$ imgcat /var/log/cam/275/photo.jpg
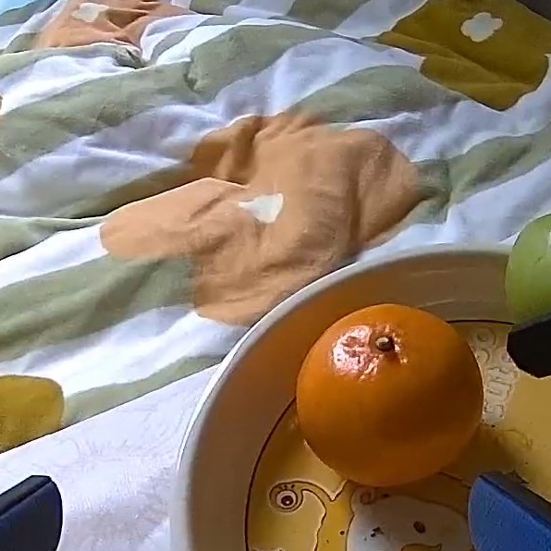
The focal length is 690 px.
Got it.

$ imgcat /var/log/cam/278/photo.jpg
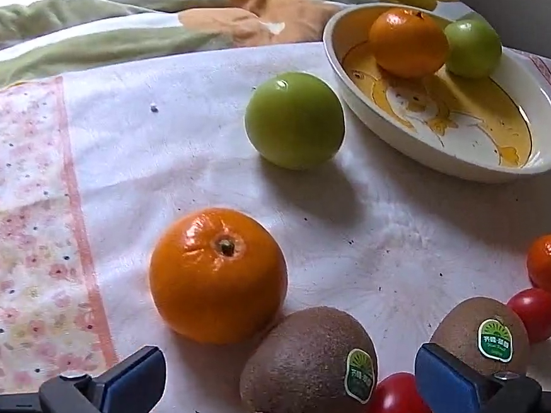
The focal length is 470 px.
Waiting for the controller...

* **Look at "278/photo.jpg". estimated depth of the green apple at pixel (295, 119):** 245 mm
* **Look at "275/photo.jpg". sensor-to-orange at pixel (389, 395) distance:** 209 mm
